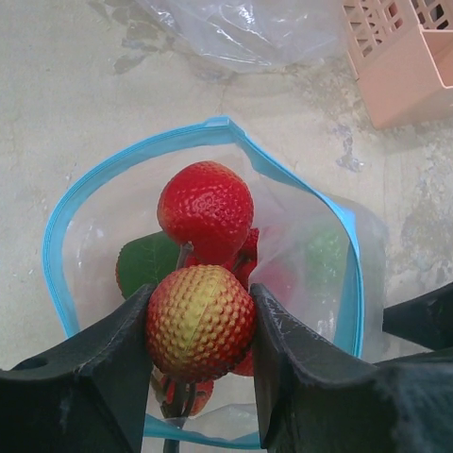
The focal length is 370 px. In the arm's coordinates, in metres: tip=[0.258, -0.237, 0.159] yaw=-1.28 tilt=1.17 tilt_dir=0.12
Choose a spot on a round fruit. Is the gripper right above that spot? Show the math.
Round fruit: pixel (199, 311)
Where the gripper would land: (204, 291)
Offset right in the image: about -0.015 m
Offset up in the image: about -0.012 m
Image right, in the arm's axes = (cos(yaw), sin(yaw)) = (cos(-1.28), sin(-1.28)) = (0.287, -0.958)
Image up, in the arm's axes = (-sin(yaw), cos(yaw)) = (0.958, 0.287)
Move = offset right * image right + offset up * image up = -0.015 * (0.287, -0.958) + (-0.012) * (0.958, 0.287) = (-0.016, 0.011) m
Target = tip + move = (0.258, -0.237) + (-0.016, 0.011) = (0.242, -0.226) m
Distance to move = sqrt((-0.016)^2 + 0.011^2) = 0.019 m
Lined up (within 0.02 m)? 0.019 < 0.02, so yes
